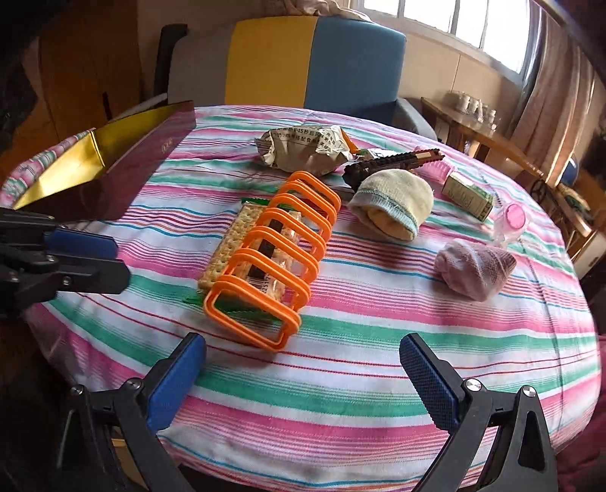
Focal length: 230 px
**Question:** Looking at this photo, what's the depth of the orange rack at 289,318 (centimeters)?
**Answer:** 11.0 cm

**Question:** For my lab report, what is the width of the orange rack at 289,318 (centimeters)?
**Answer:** 4.8 cm

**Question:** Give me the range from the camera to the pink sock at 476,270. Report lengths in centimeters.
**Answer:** 13.0 cm

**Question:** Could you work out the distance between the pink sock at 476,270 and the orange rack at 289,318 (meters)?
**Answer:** 0.132 m

